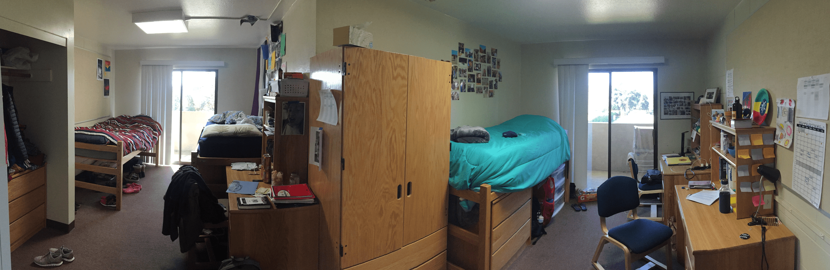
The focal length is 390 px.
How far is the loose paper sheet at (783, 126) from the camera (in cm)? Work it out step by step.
Edge pixels: (786, 98), (783, 146)
Actual size ≈ 27.5 cm
Size in pixels = √((786 − 783)² + (146 − 98)²) = 48 px
Depth = focal length × actual size ÷ size in pixels = 390 × 27.5 ÷ 48 = 223.4 cm
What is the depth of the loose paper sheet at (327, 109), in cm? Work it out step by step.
Edge pixels: (330, 89), (327, 123)
Actual size ≈ 21.7 cm
Size in pixels = √((330 − 327)² + (123 − 89)²) = 34 px
Depth = focal length × actual size ÷ size in pixels = 390 × 21.7 ÷ 34 = 248.9 cm
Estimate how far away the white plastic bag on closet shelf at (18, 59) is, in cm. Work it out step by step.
Edge pixels: (1, 54), (36, 60)
Actual size ≈ 31.5 cm
Size in pixels = √((36 − 1)² + (60 − 54)²) = 36 px
Depth = focal length × actual size ÷ size in pixels = 390 × 31.5 ÷ 36 = 341.2 cm
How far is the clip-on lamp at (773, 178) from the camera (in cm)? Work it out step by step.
Edge pixels: (774, 167), (763, 228)
Actual size ≈ 36.1 cm
Size in pixels = √((774 − 763)² + (228 − 167)²) = 62 px
Depth = focal length × actual size ÷ size in pixels = 390 × 36.1 ÷ 62 = 227.1 cm
